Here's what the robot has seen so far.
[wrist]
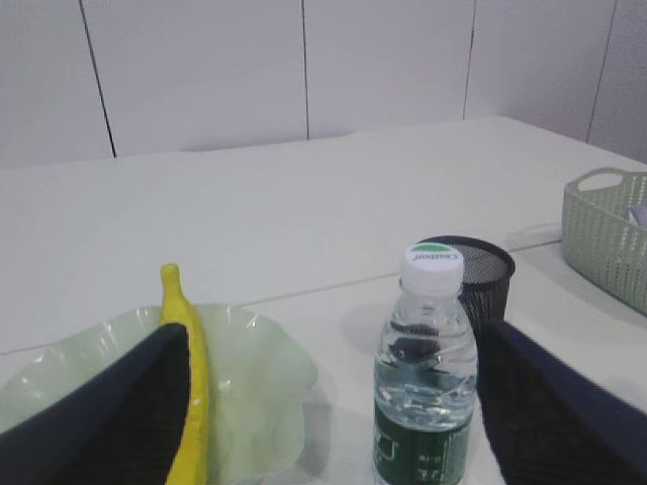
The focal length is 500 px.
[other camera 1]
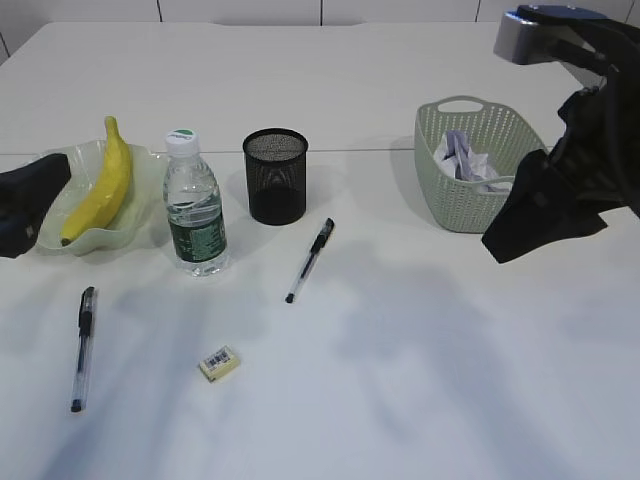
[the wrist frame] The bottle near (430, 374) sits 0.265 m from the camera.
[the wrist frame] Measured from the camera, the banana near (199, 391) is 0.366 m away.
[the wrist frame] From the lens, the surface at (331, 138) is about 1.097 m away.
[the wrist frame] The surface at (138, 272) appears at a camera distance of 0.595 m.
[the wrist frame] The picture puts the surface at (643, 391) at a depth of 0.407 m.
